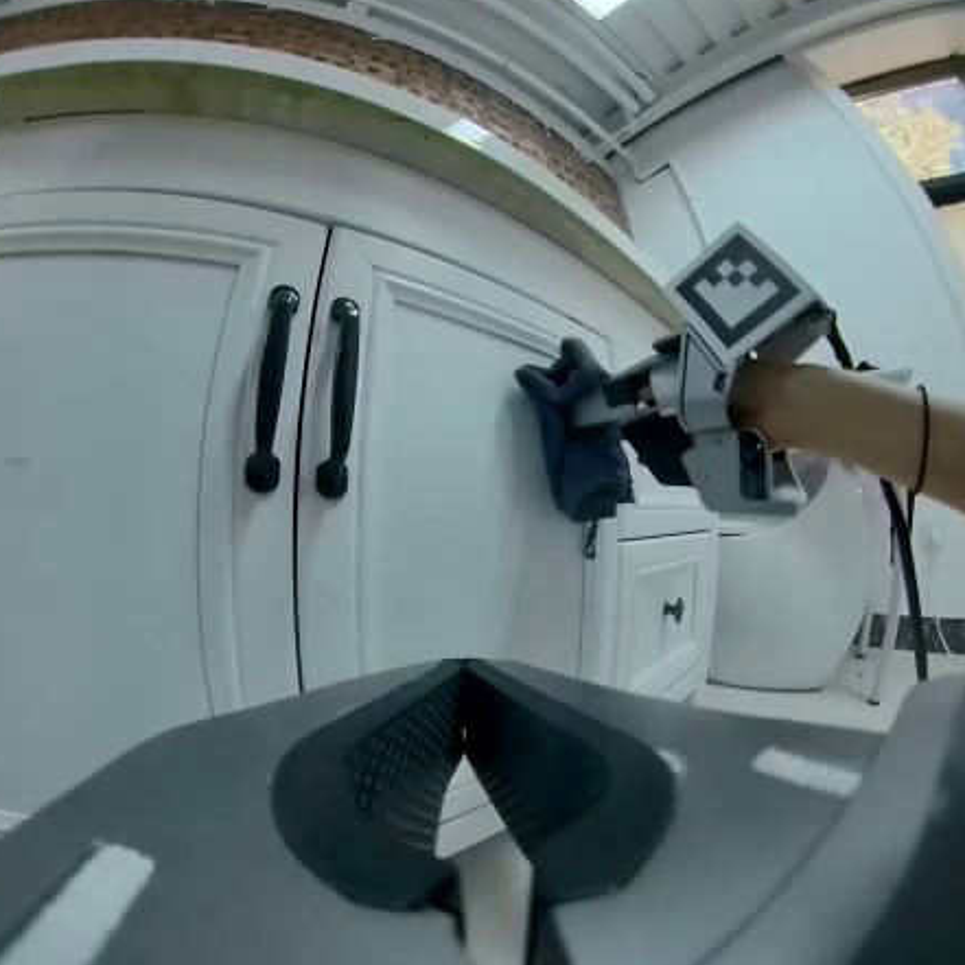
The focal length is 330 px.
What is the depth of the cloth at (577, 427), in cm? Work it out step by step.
Real span ≈ 13.7 cm
Opposite edges: (556, 359), (605, 516)
Span in pixels = √((605 − 556)² + (516 − 359)²) = 164 px
Distance from the camera = focal length × real span / span in pixels = 330 × 13.7 / 164 = 27.6 cm
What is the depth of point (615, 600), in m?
0.32
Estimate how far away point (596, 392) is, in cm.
23.4
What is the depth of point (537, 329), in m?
0.27
